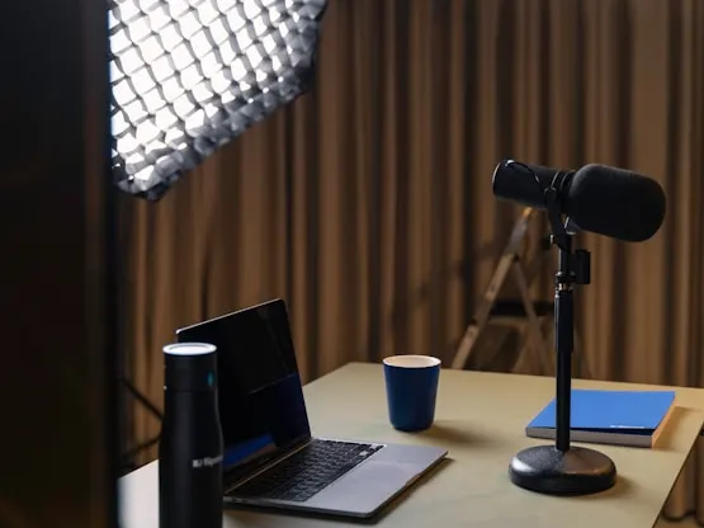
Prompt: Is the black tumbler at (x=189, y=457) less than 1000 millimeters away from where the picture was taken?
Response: No

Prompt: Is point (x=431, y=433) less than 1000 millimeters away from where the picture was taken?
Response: No

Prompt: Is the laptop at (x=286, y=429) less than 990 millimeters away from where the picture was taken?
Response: No

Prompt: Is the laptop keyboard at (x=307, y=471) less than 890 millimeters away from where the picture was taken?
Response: No

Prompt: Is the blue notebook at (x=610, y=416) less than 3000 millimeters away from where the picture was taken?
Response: Yes

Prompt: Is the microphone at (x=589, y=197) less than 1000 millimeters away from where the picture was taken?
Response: No

